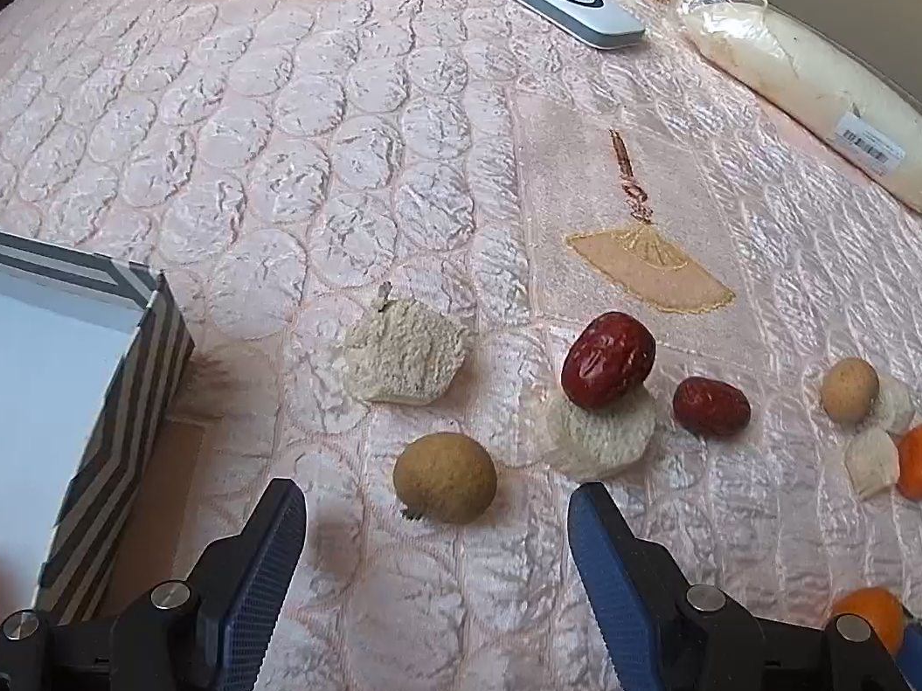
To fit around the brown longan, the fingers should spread 25 millimeters.
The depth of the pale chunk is 142 millimeters.
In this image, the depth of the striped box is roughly 108 millimeters.
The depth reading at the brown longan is 124 millimeters.
